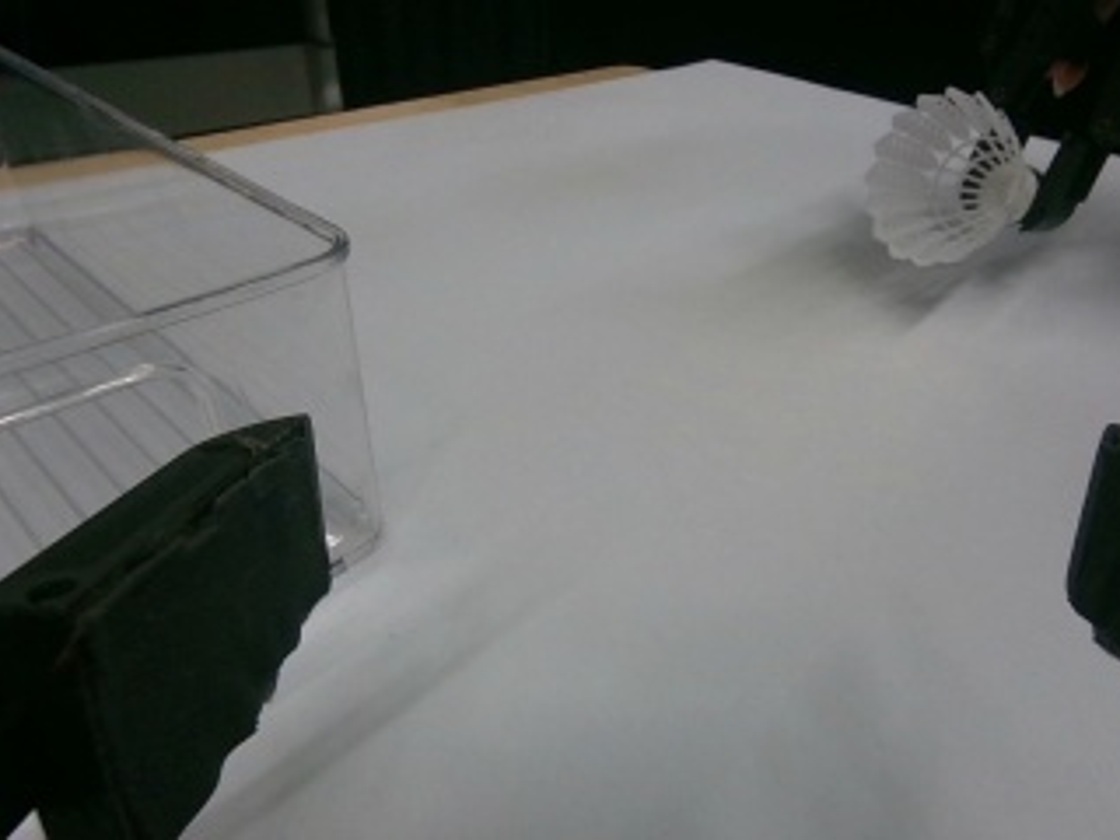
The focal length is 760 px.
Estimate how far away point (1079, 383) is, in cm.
27.9
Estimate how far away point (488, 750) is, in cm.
14.8
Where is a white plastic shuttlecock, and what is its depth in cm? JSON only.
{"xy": [953, 183], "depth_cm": 29.5}
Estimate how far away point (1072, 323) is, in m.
0.317
